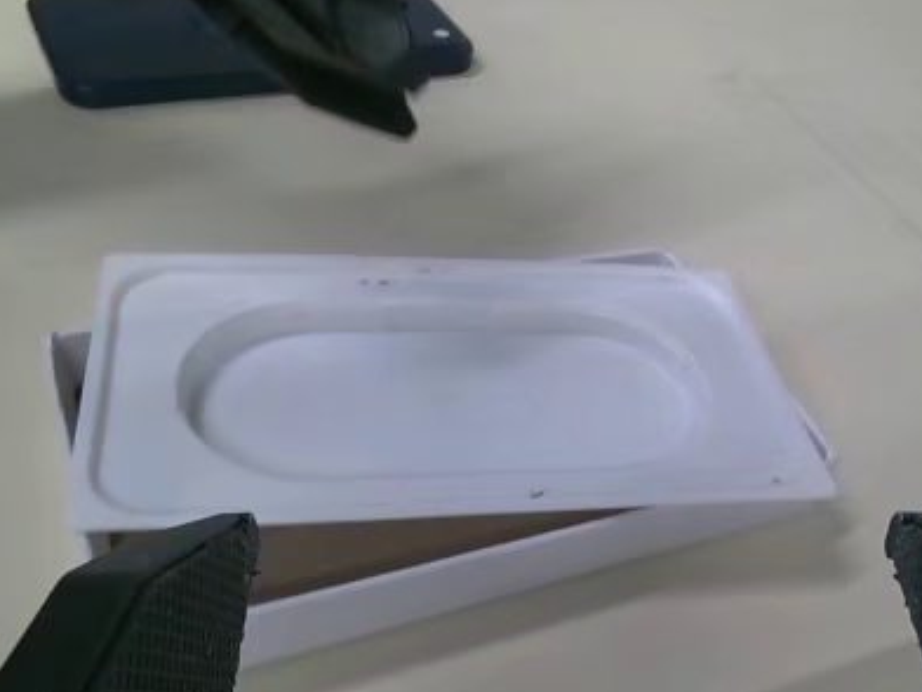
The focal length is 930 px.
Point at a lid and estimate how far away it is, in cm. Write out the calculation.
Location: (283, 389)
Opposite edges: (86, 394), (775, 373)
Size in the image = √((775 − 86)² + (394 − 373)²) = 689 px
Actual size ≈ 17.6 cm
Distance = focal length × actual size / size in the image = 930 × 17.6 / 689 = 23.8 cm
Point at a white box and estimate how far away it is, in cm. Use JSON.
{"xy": [295, 624], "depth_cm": 19.3}
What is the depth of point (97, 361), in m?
0.218
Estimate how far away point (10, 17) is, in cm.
37.2
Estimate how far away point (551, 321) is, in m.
0.269
